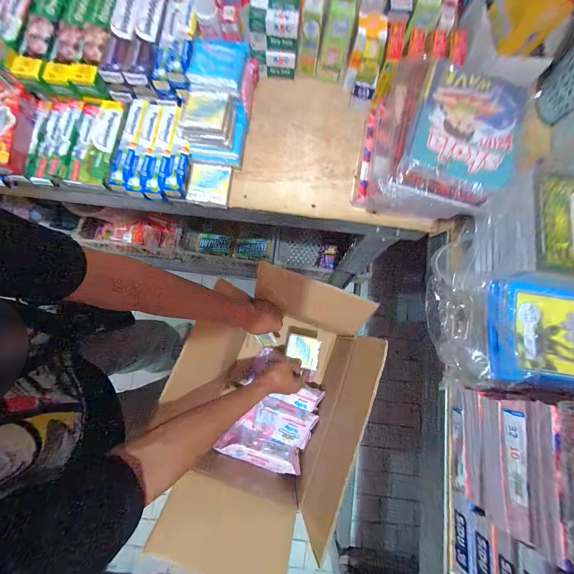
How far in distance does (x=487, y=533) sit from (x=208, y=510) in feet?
1.567

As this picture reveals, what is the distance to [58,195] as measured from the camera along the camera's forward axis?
0.535m

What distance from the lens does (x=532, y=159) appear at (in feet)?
1.414

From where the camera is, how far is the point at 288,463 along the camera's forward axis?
24.08 inches

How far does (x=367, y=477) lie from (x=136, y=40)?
160.6 centimetres

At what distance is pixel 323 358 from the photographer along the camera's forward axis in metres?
0.770

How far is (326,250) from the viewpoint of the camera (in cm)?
113.7

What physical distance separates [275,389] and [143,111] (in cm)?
61.1

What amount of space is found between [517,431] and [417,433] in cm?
92.6

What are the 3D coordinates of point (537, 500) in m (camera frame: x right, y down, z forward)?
(0.295, 0.252, 0.302)

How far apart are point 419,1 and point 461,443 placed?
2.560 feet

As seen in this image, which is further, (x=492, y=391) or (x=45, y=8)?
(x=45, y=8)

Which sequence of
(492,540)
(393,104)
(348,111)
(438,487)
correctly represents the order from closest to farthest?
(492,540)
(393,104)
(348,111)
(438,487)

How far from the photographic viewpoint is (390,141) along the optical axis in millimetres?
453

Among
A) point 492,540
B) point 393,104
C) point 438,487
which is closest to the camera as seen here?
point 492,540

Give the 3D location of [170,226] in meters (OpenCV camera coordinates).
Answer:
(-0.501, -0.260, 1.105)

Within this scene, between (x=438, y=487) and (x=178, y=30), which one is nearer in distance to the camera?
(x=178, y=30)

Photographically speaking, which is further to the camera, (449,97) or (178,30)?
(178,30)

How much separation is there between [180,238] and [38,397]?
2.970 ft

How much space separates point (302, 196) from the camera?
511mm

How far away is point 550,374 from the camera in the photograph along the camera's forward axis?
14.66 inches

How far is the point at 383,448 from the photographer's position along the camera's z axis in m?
1.141

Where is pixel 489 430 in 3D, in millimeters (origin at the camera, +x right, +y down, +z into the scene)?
(293, 207, 371)
